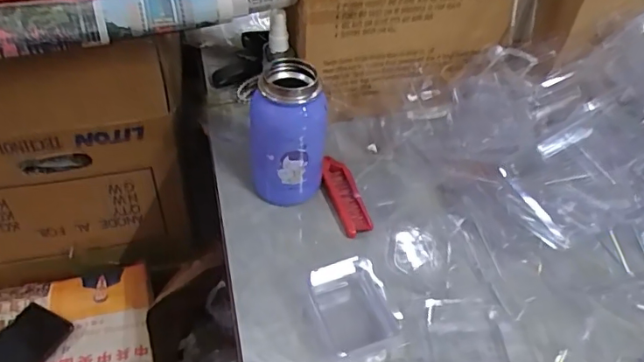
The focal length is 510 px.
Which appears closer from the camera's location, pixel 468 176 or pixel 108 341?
pixel 468 176

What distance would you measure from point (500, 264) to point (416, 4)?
0.981ft

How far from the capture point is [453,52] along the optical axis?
63.6 cm

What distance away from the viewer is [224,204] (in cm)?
55.0

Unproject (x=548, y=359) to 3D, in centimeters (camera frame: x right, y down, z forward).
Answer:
(19.3, 15.2, 43.5)

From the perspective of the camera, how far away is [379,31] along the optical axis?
0.58 meters

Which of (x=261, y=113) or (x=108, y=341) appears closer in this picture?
(x=261, y=113)

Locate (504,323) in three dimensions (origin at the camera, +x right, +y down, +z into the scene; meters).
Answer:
(0.163, 0.128, 0.457)

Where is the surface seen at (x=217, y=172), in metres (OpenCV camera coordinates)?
(-0.118, -0.009, 0.578)

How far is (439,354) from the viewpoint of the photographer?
436 millimetres

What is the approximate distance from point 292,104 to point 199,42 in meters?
0.36

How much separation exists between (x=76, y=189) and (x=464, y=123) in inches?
20.70

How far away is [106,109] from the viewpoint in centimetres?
61.7

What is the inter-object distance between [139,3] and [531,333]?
47.5 centimetres

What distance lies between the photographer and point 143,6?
1.618 ft

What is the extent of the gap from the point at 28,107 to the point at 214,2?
0.26 meters

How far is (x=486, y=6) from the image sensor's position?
1.991ft

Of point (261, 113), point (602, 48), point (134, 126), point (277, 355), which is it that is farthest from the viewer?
point (134, 126)

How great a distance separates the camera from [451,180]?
0.58 m

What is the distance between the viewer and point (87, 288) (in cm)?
76.8

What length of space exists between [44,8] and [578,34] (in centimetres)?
55.4

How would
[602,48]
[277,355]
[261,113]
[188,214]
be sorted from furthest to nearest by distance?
[188,214]
[602,48]
[261,113]
[277,355]
